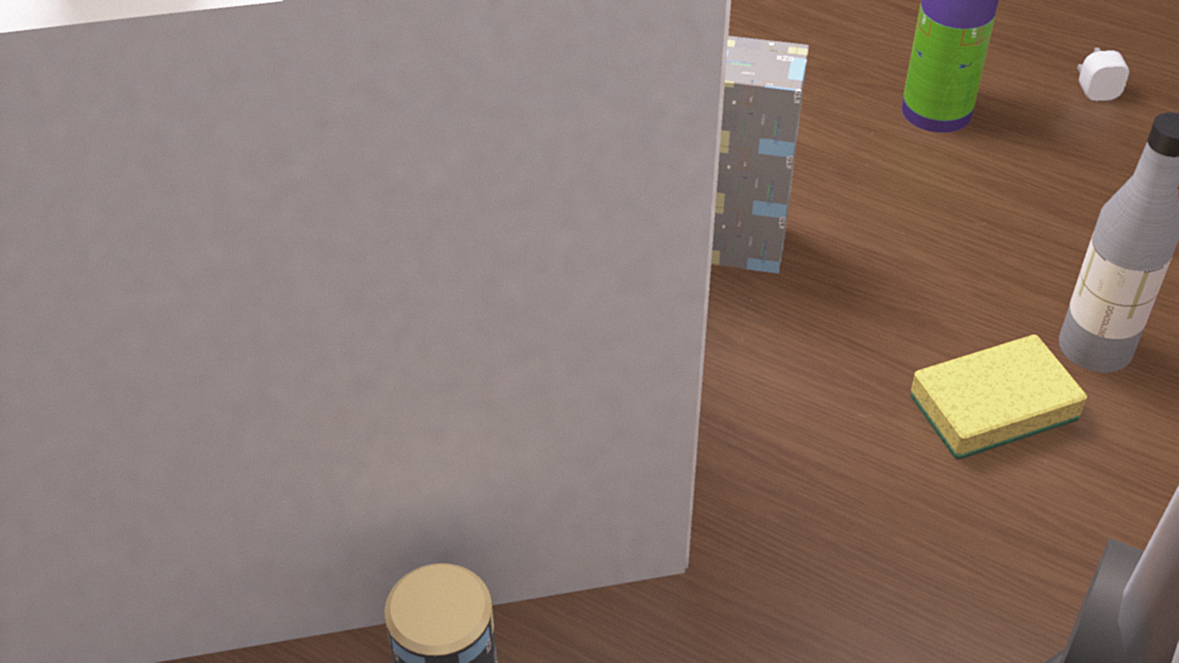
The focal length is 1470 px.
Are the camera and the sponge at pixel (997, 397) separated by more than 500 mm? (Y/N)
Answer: Y
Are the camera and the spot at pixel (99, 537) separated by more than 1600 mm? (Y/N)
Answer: N
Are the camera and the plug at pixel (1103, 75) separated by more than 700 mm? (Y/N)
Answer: Y
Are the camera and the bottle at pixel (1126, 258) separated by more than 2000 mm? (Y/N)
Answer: N
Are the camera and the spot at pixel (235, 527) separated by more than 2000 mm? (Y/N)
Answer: N
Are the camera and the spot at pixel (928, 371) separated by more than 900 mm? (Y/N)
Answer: Y
